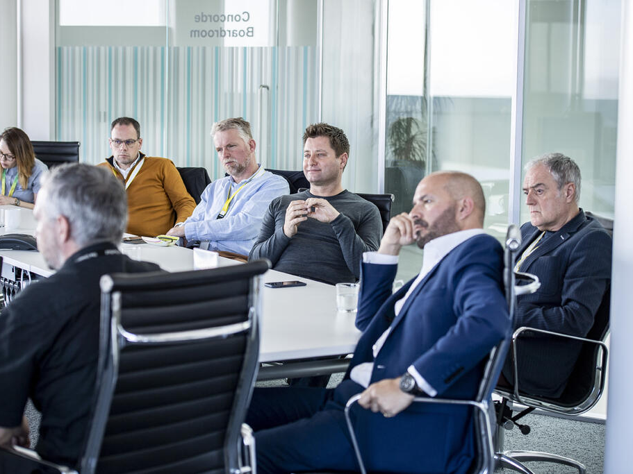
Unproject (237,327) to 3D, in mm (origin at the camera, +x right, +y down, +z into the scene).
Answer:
(-162, 184, 1676)

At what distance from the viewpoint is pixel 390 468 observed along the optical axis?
209 cm

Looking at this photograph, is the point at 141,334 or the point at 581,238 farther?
the point at 581,238

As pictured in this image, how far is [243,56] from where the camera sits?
6593 millimetres

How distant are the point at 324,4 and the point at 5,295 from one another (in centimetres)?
341

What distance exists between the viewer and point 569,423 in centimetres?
388

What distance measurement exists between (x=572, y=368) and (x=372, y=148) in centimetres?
312

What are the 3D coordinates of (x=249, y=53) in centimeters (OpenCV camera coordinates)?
(-54, -147, 657)

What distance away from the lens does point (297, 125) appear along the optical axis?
6421mm

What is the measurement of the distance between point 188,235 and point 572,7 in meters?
2.32

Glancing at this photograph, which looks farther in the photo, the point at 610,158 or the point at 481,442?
the point at 610,158

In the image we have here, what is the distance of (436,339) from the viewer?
6.98 feet

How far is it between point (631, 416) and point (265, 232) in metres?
2.13

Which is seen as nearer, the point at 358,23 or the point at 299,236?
the point at 299,236

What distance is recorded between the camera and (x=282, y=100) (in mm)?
6463

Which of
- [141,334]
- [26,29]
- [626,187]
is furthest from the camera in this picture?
[26,29]

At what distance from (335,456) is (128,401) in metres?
0.71

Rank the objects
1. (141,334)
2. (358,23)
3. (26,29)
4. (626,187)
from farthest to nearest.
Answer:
(26,29) > (358,23) > (626,187) > (141,334)

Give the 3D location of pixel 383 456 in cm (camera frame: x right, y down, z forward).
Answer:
(17, 56, 209)

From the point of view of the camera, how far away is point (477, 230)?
2271mm

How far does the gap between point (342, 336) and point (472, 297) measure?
50 cm

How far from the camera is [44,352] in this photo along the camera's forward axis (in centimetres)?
162

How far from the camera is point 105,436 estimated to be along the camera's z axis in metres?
1.61
